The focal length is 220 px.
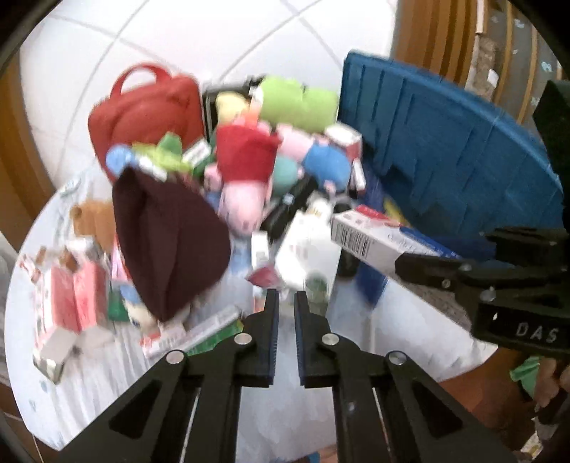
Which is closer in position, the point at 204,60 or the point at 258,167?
the point at 258,167

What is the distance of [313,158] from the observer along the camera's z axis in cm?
39.5

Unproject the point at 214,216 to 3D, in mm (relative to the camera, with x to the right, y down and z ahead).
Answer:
(-101, -36, 304)

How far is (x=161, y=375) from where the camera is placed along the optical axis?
5.2cm

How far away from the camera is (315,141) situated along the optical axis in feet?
1.335

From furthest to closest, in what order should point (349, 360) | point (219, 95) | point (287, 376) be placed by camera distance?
point (219, 95)
point (287, 376)
point (349, 360)

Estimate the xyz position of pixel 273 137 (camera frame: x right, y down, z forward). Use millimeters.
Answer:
(-17, -153, 299)

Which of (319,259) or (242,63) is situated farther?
(242,63)

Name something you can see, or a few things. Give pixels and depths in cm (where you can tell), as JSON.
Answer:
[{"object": "red dress", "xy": [246, 167], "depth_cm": 30.6}, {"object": "dark maroon pouch", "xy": [167, 242], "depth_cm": 23.6}, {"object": "brown plush", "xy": [94, 221]}, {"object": "blue crate", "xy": [445, 150], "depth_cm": 26.0}, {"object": "red bag", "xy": [143, 114]}, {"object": "green plush", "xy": [296, 102], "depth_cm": 38.7}]

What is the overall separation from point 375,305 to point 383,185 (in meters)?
0.251

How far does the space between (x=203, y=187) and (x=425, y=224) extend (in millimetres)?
407

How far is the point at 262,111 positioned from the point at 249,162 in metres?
0.174

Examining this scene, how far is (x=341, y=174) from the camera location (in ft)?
1.285

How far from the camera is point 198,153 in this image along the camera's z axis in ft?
1.132

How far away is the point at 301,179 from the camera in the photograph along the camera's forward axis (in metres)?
0.390

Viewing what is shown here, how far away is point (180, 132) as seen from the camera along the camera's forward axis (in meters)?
0.429

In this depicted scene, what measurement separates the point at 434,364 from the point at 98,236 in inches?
21.30

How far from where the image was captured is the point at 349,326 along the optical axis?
0.267 m
